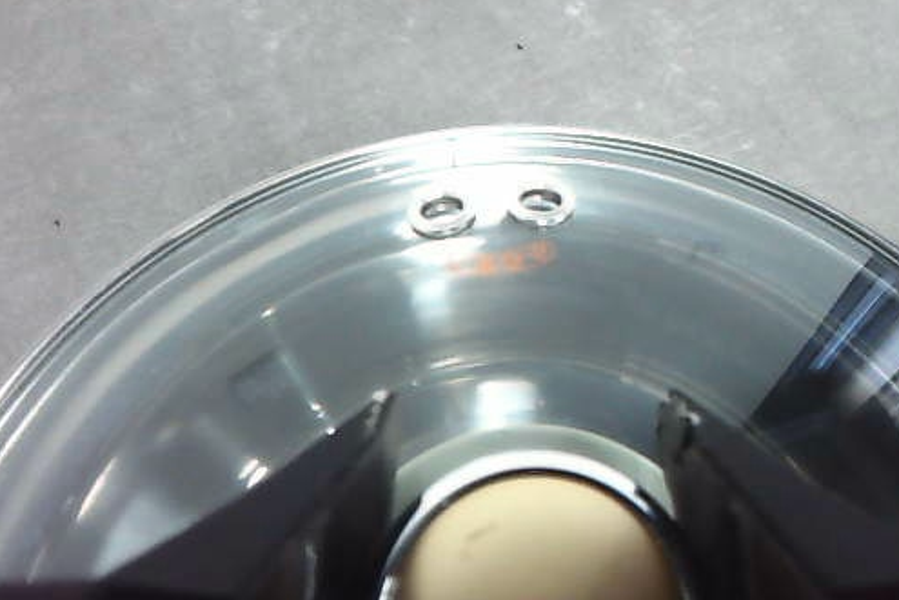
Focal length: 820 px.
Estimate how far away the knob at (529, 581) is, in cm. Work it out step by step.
True size ≈ 3.4 cm
Edges: (393, 581), (681, 581)
Size in the image = 681 − 393 = 288 px
Distance from the camera = focal length × true size / size in the image = 820 × 3.4 / 288 = 9.7 cm
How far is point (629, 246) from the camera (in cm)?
16.8
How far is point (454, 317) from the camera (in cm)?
16.5
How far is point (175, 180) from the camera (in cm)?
37.0
